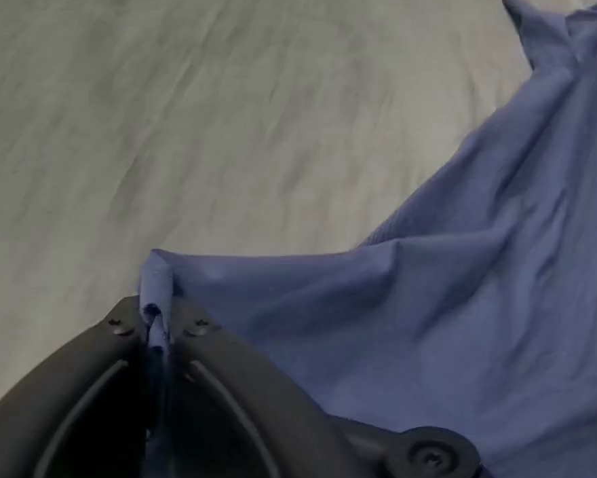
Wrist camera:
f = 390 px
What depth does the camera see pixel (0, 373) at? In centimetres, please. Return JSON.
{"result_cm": 11.3}
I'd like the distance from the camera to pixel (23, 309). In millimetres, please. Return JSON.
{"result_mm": 122}
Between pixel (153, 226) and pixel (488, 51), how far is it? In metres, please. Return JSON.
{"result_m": 0.326}
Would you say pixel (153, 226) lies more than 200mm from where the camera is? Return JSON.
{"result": false}
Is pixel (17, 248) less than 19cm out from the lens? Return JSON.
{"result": true}
